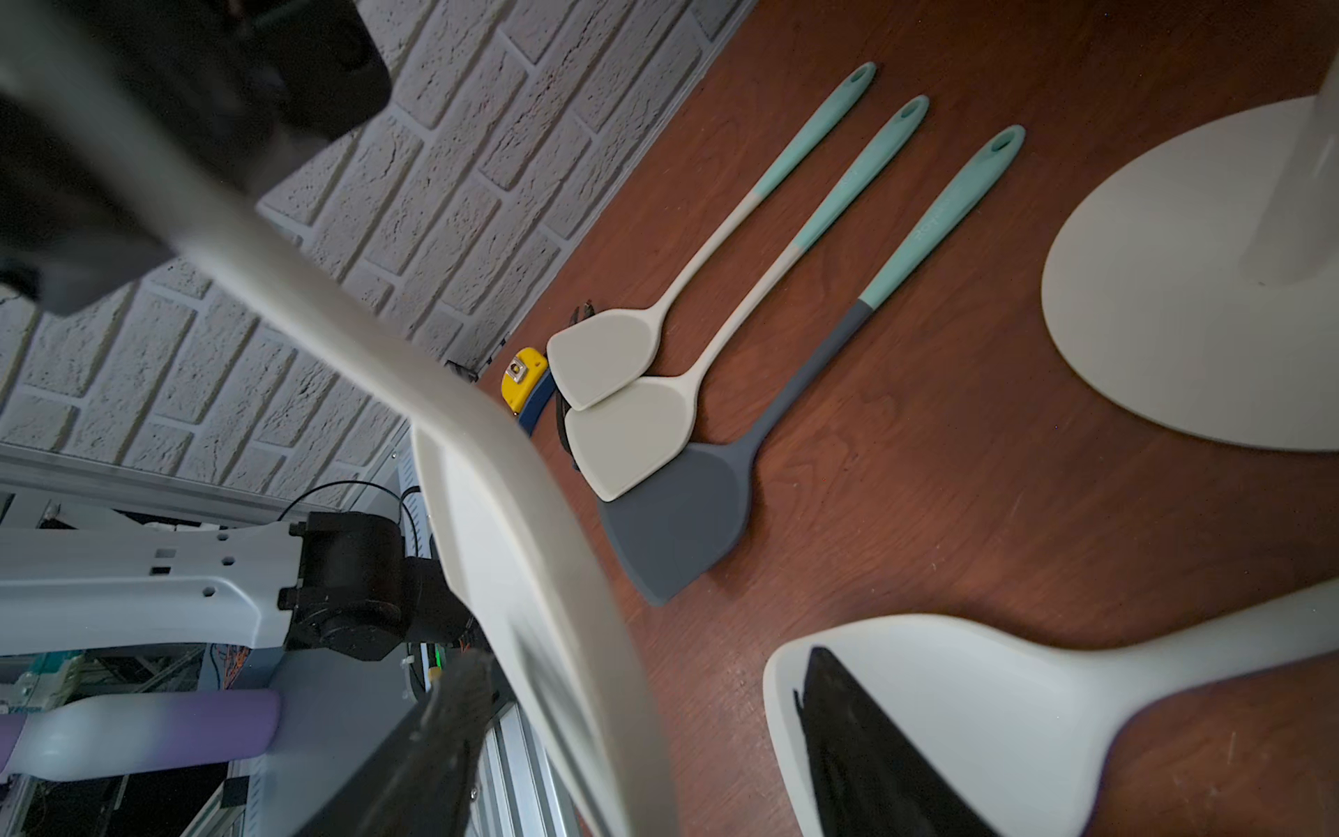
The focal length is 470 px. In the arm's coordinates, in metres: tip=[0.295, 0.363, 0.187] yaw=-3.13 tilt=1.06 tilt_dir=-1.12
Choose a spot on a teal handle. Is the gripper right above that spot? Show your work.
Teal handle: pixel (987, 164)
Spot straight below the gripper: (872, 666)
Gap right in the image ≈ 0.105 m
Gap up in the image ≈ 0.227 m
Image right, in the arm's axes = (cos(yaw), sin(yaw)) = (cos(-3.13), sin(-3.13)) = (-1.000, -0.012)
Image up, in the arm's axes = (-sin(yaw), cos(yaw)) = (0.012, -1.000)
Move = gap right * image right + gap up * image up = 0.105 * (-1.000, -0.012) + 0.227 * (0.012, -1.000) = (-0.102, -0.228) m
Goal = tip + move = (0.295, 0.363) + (-0.102, -0.228) = (0.193, 0.135) m
Length of the move = sqrt((-0.102)^2 + (-0.228)^2) = 0.250 m
Lined up (within 0.02 m)? 0.250 >= 0.02, so no
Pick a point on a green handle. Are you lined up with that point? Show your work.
Green handle: pixel (886, 144)
Spot straight below the gripper: (872, 666)
Gap right in the image ≈ 0.064 m
Gap up in the image ≈ 0.276 m
Image right, in the arm's axes = (cos(yaw), sin(yaw)) = (cos(-3.13), sin(-3.13)) = (-1.000, -0.012)
Image up, in the arm's axes = (-sin(yaw), cos(yaw)) = (0.012, -1.000)
Move = gap right * image right + gap up * image up = 0.064 * (-1.000, -0.012) + 0.276 * (0.012, -1.000) = (-0.061, -0.277) m
Goal = tip + move = (0.295, 0.363) + (-0.061, -0.277) = (0.234, 0.086) m
Length of the move = sqrt((-0.061)^2 + (-0.277)^2) = 0.284 m
Lined up (within 0.02 m)? 0.284 >= 0.02, so no
